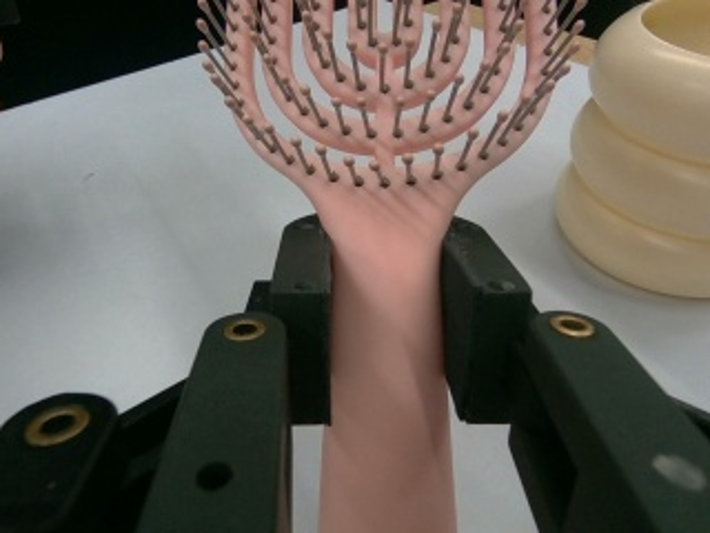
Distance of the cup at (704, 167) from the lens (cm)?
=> 17.3 centimeters
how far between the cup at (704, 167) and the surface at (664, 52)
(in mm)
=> 43 millimeters
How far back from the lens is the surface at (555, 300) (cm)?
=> 21.9 centimeters
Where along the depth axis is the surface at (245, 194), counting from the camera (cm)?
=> 29.1 centimeters
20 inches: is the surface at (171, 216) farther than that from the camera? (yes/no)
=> no
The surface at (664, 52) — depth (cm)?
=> 16.8 centimeters
